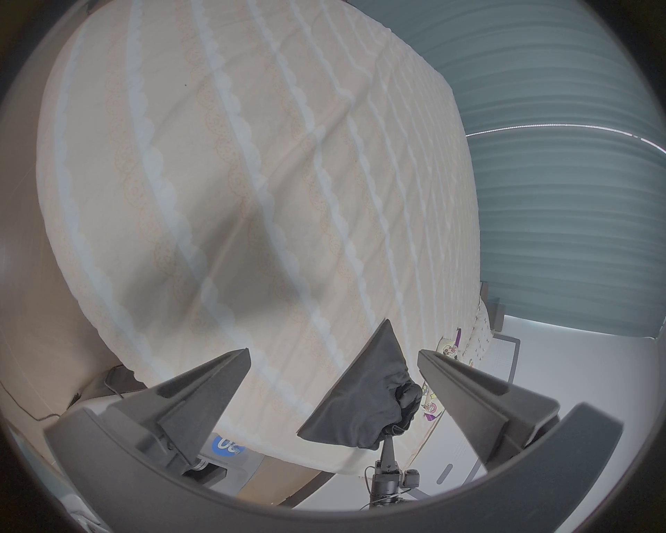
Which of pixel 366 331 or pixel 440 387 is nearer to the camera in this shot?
pixel 440 387

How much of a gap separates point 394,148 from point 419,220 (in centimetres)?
14.4

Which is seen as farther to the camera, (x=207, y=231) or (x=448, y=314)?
(x=448, y=314)

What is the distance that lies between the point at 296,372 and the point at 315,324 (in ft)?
0.196

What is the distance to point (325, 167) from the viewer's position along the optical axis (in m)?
0.178

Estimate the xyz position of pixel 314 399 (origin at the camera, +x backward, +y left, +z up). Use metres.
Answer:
(-0.202, 0.024, -0.173)

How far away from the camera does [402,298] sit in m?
0.311

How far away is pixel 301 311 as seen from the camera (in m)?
0.179

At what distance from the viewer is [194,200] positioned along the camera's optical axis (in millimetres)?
107

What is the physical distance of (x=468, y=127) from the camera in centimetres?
87.4

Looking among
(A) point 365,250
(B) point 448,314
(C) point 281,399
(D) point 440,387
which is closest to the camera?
(D) point 440,387

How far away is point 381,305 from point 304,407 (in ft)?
0.596

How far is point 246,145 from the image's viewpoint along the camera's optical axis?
12.4cm

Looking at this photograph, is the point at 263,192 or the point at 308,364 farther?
the point at 308,364

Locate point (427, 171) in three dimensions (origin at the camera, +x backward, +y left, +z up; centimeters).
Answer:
(-34.3, -21.0, 21.1)

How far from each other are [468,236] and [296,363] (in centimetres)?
85.5

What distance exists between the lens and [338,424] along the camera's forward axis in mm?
224

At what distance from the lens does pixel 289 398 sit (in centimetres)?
17.7

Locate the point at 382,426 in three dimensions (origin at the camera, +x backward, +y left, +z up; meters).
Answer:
(-0.272, -0.096, -0.311)

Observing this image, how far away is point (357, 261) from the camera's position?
22.4cm

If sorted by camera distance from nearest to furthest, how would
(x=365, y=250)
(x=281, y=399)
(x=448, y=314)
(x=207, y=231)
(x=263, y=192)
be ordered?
(x=207, y=231), (x=263, y=192), (x=281, y=399), (x=365, y=250), (x=448, y=314)

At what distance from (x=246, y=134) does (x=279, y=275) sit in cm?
12.8

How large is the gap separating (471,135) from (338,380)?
1.615 meters
